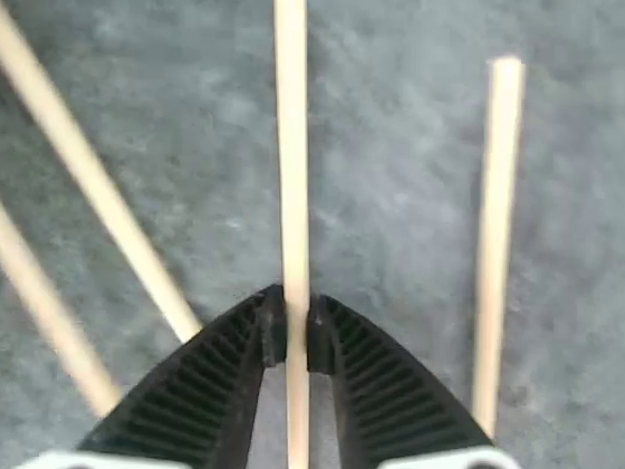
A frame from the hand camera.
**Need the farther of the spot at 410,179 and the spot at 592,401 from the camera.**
The spot at 592,401

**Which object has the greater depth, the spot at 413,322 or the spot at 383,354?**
The spot at 413,322

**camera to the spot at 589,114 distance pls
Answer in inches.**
Roughly 4.1 inches

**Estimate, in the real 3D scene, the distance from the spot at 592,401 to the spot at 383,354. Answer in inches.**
Roughly 2.8 inches

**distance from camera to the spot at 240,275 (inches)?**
Roughly 4.7 inches

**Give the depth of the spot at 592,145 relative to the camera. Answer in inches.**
Roughly 4.2 inches

